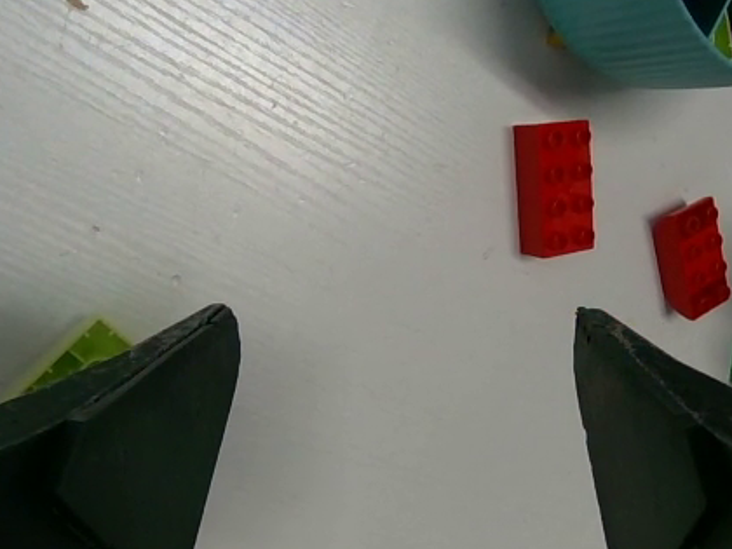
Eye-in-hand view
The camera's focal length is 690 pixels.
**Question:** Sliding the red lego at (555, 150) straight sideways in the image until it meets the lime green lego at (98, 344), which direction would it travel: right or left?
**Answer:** left

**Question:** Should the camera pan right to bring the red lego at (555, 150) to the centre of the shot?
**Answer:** yes

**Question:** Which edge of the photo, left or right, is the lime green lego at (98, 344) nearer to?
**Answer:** left

